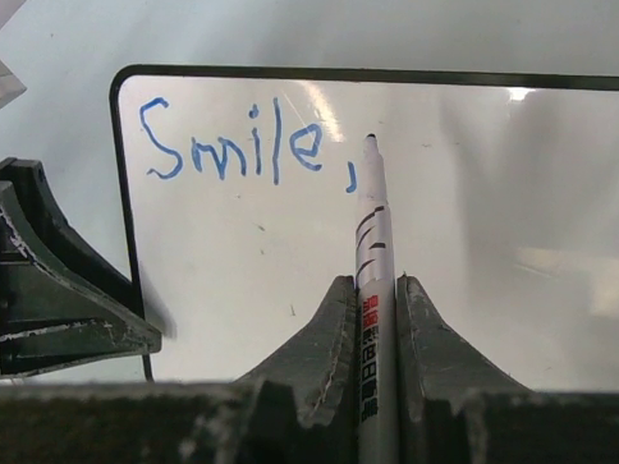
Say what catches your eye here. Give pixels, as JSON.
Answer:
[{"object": "silver marker", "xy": [372, 226]}]

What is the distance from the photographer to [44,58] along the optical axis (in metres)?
0.692

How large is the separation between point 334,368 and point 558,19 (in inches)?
19.71

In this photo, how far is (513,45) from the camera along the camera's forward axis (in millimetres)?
474

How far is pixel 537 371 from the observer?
0.827ft

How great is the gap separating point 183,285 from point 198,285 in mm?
10

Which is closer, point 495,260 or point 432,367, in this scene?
point 432,367

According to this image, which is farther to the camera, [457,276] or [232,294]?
[232,294]

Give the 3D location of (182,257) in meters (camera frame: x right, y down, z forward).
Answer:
(-0.069, 0.014, 0.318)

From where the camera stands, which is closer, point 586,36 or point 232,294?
point 232,294

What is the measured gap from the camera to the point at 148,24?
667mm

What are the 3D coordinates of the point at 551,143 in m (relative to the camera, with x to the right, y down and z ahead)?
(0.103, -0.038, 0.223)

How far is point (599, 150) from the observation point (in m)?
0.215

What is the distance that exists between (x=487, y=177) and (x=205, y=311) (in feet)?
0.580

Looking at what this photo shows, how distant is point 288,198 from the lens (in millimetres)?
280

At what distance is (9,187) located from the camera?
0.957 feet

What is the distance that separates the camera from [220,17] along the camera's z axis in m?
0.633

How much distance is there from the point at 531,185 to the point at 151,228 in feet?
0.673
